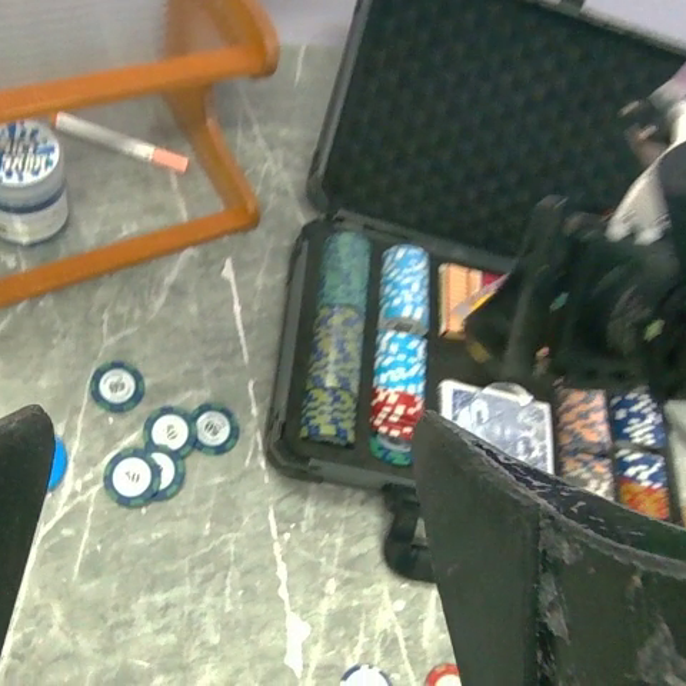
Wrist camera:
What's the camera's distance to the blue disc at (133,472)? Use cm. 44 centimeters.
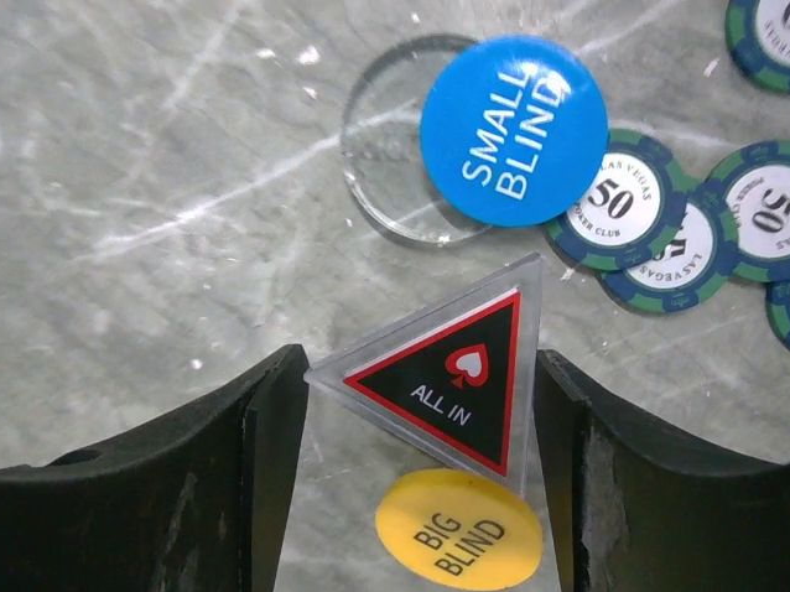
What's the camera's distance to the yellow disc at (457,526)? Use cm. 16 centimeters.
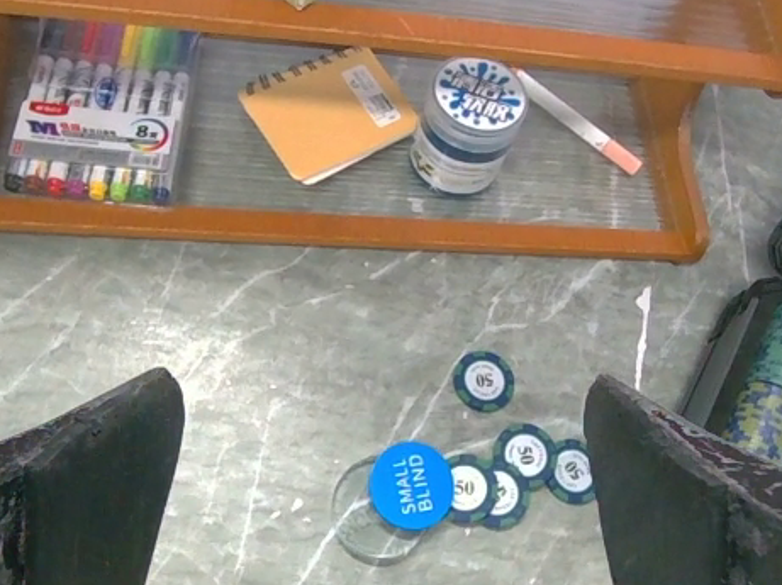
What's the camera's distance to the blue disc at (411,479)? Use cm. 42 centimeters.
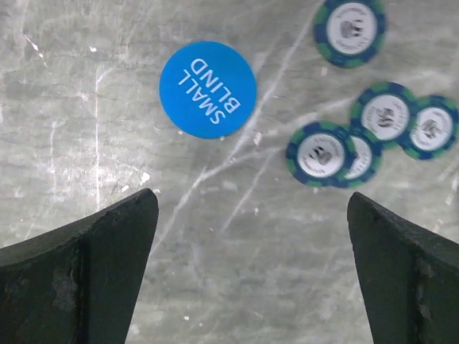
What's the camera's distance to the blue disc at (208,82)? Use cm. 18 centimeters.
